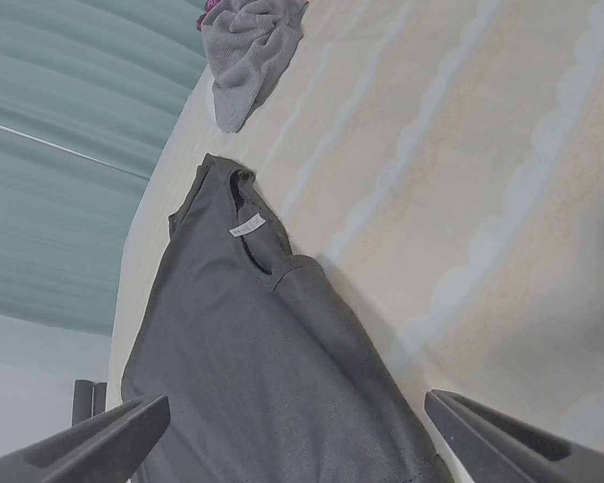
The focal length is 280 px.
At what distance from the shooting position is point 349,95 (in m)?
0.221

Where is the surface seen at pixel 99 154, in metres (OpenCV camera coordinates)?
(-1.146, -0.515, 1.360)

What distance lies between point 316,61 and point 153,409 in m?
0.331

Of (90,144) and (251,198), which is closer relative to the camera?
(251,198)

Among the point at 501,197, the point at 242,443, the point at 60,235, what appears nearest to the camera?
the point at 501,197

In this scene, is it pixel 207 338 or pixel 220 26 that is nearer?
pixel 207 338

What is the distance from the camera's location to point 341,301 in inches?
6.46

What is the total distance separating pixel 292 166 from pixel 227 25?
0.262m

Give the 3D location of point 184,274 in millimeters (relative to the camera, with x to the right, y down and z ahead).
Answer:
(-165, 46, 378)

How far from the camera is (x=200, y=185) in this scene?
419 millimetres

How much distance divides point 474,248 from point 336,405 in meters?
0.105

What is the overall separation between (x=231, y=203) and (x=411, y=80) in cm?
22.1

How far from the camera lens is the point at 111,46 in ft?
3.522

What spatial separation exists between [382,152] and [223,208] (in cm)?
22.2

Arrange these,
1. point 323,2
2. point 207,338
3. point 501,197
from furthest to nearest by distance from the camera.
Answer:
point 323,2 > point 207,338 > point 501,197

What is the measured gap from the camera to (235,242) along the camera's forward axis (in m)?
0.281

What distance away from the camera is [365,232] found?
0.558 feet

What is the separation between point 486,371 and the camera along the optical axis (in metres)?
0.096

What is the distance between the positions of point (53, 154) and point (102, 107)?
403mm

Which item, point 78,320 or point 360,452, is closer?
point 360,452

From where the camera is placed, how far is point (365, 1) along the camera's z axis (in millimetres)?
243

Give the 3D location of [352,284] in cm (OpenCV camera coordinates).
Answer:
(3.0, 2.6, 16.6)

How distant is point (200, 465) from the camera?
0.691 feet
